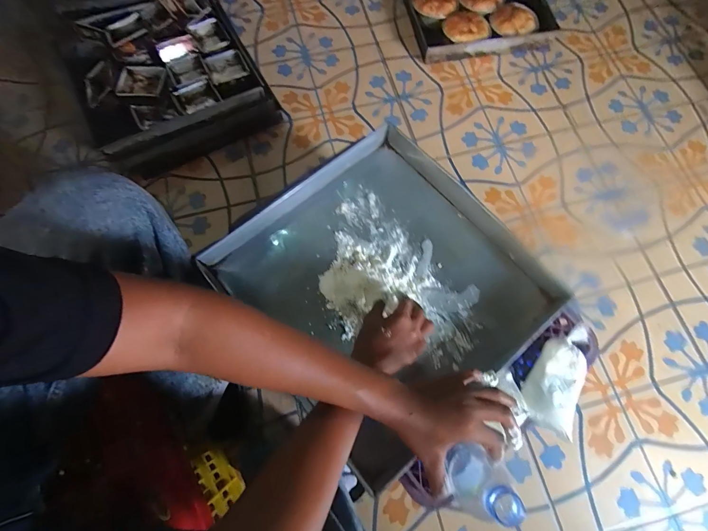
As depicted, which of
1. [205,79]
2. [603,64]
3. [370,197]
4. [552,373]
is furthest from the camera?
[603,64]

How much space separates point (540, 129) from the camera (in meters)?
1.086

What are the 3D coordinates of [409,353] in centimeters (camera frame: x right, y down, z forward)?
(8.1, 12.8, 49.1)

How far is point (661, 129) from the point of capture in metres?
1.076

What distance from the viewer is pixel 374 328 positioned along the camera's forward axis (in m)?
0.492

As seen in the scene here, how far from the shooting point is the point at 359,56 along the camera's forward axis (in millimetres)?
1158

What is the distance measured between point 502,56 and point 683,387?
1.103 m

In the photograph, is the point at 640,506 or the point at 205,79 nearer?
the point at 640,506

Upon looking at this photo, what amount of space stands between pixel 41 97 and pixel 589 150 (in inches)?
71.27

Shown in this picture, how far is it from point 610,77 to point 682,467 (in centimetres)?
116.9

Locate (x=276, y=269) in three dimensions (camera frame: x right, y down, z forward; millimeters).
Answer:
(-143, 7, 628)

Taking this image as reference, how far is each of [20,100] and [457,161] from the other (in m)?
1.498

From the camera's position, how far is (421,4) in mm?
1133

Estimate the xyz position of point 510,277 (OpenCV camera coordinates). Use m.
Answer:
(0.281, 0.021, 0.607)

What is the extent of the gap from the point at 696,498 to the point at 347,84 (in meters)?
1.435

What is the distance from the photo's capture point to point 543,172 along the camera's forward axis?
102.7 centimetres

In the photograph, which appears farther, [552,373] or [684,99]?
[684,99]

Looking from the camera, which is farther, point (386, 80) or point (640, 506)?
point (386, 80)

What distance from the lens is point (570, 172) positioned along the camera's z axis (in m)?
1.054

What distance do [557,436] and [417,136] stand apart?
0.901m

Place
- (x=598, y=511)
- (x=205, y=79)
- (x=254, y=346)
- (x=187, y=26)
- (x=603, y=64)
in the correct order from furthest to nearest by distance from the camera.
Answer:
1. (x=603, y=64)
2. (x=187, y=26)
3. (x=205, y=79)
4. (x=598, y=511)
5. (x=254, y=346)

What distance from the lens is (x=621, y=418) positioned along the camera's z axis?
820mm

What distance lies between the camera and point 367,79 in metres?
1.123
